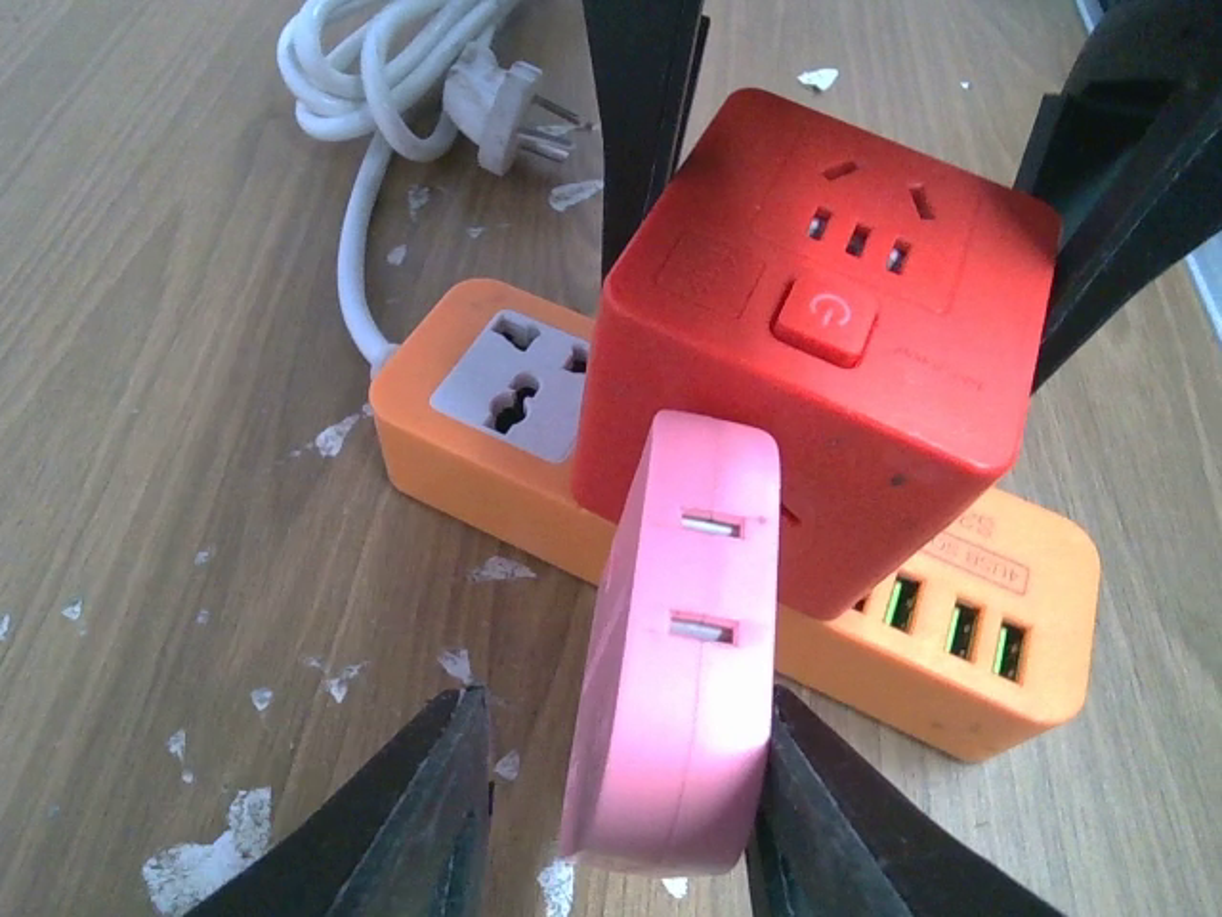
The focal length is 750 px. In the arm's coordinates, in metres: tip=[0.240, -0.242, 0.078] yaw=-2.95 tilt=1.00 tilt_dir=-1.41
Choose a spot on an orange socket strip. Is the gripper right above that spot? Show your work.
Orange socket strip: pixel (965, 650)
Going straight down, the gripper lands at: (614, 735)
Gap right in the picture ≈ 0.072 m
Gap up in the picture ≈ 0.026 m
Picture right, in the arm's axes = (cos(yaw), sin(yaw)) = (cos(-2.95), sin(-2.95)) = (-0.982, -0.190)
Picture up, in the arm's axes = (-sin(yaw), cos(yaw)) = (0.190, -0.982)
Move = gap right × picture right + gap up × picture up = 0.072 × (-0.982, -0.190) + 0.026 × (0.190, -0.982) = (-0.066, -0.039) m
Target = tip + move = (0.240, -0.242) + (-0.066, -0.039) = (0.174, -0.281) m
Distance to move = √((-0.066)² + (-0.039)²) = 0.077 m
Lined up (within 0.02 m)? 0.077 ≥ 0.02, so no
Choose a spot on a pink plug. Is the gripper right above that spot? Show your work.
Pink plug: pixel (669, 759)
Going straight down, the gripper lands at: (614, 735)
Gap right in the picture ≈ 0.005 m
Gap up in the picture ≈ -0.006 m
Picture right, in the arm's axes = (cos(yaw), sin(yaw)) = (cos(-2.95), sin(-2.95)) = (-0.982, -0.190)
Picture up, in the arm's axes = (-sin(yaw), cos(yaw)) = (0.190, -0.982)
Move = gap right × picture right + gap up × picture up = 0.005 × (-0.982, -0.190) + (-0.006) × (0.190, -0.982) = (-0.006, 0.005) m
Target = tip + move = (0.240, -0.242) + (-0.006, 0.005) = (0.234, -0.237) m
Distance to move = √((-0.006)² + 0.005²) = 0.008 m
Lined up (within 0.02 m)? 0.008 < 0.02, so yes
